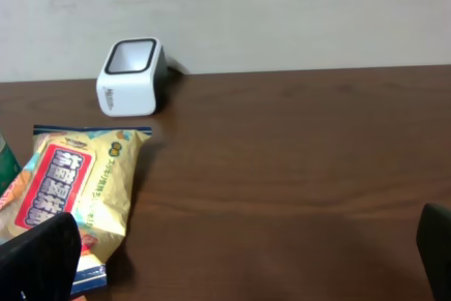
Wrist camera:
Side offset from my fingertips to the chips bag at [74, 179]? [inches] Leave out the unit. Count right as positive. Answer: -6.4
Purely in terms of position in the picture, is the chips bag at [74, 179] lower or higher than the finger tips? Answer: higher
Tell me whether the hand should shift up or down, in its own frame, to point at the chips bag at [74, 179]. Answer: down
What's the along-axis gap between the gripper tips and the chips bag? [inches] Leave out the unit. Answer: 7.8
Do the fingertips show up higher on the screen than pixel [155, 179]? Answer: no
